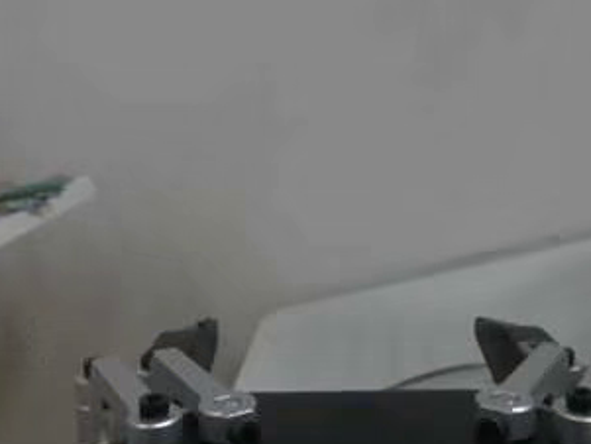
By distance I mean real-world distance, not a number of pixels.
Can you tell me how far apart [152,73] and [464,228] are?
382 mm

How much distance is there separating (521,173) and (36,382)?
0.643 m

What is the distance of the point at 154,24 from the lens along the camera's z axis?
0.688 metres

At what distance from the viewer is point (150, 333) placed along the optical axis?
0.795 m

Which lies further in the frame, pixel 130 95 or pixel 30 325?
pixel 30 325

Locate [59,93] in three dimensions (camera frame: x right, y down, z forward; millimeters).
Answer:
(-266, -146, 727)

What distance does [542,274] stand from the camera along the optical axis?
0.621m

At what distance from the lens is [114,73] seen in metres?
0.710

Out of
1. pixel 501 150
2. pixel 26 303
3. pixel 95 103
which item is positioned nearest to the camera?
pixel 501 150

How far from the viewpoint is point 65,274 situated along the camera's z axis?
79.1 centimetres

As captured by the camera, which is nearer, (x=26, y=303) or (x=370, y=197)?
(x=370, y=197)

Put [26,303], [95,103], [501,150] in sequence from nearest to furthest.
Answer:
[501,150], [95,103], [26,303]

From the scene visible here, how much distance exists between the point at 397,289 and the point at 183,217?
256mm

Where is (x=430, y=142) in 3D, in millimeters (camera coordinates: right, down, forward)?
(145, -85, 681)

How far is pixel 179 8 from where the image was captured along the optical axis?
0.679 m

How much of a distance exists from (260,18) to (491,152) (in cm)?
28.2

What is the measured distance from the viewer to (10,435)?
0.866 meters

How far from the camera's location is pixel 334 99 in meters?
0.682

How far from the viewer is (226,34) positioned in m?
0.679

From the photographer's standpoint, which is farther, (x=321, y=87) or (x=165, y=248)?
(x=165, y=248)

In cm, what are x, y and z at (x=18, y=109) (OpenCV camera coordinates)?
(-31.7, -13.0, 74.0)

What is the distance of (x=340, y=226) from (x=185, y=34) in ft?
0.882

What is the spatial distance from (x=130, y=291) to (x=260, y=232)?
178 millimetres
